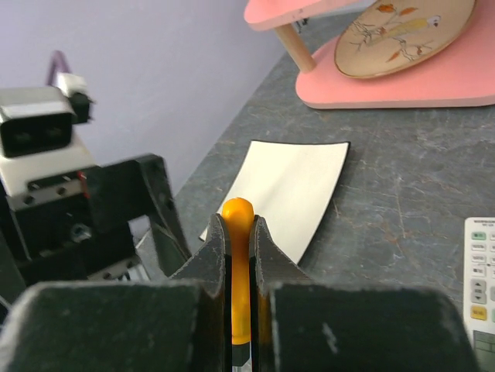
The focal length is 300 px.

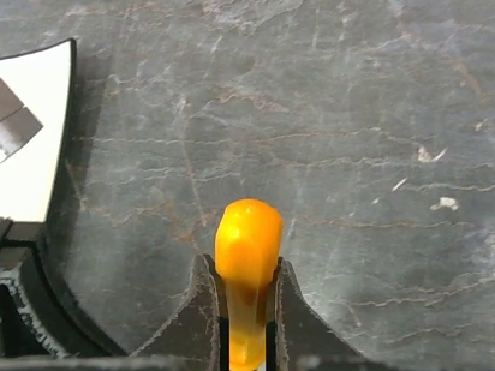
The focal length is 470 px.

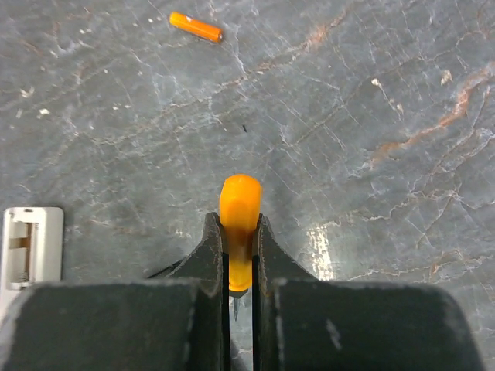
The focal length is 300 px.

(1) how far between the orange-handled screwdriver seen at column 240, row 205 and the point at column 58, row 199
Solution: 197 mm
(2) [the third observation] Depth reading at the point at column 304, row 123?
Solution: 223 mm
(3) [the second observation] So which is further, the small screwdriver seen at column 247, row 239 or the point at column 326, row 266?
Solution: The point at column 326, row 266
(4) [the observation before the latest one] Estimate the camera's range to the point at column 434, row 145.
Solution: 216 mm
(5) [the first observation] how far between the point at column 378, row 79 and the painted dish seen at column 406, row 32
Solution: 80 mm
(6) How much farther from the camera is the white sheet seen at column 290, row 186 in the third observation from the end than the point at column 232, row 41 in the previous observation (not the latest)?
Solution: 186 mm
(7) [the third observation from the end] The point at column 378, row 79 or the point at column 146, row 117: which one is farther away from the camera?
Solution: The point at column 146, row 117
